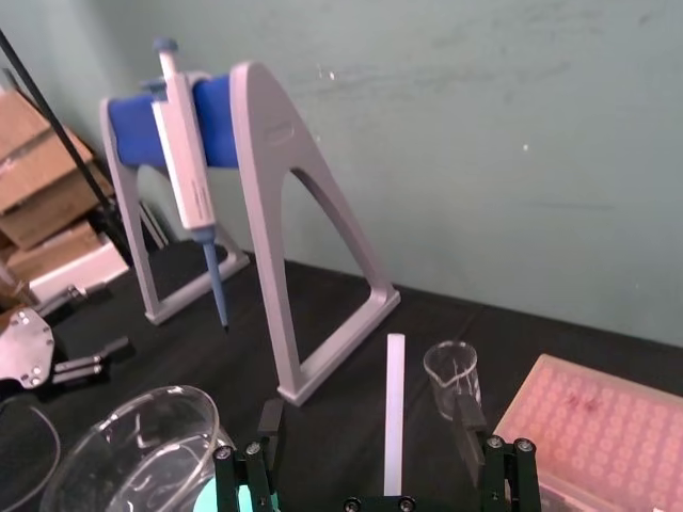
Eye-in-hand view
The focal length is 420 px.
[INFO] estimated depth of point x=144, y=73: 1082 mm
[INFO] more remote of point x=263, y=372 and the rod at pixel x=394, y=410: point x=263, y=372
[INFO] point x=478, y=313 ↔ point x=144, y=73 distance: 1081 mm
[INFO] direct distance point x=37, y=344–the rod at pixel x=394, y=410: 321 mm
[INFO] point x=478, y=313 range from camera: 415 mm
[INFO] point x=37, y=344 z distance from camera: 339 mm
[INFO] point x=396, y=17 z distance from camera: 583 mm
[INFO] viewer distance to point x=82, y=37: 1184 mm
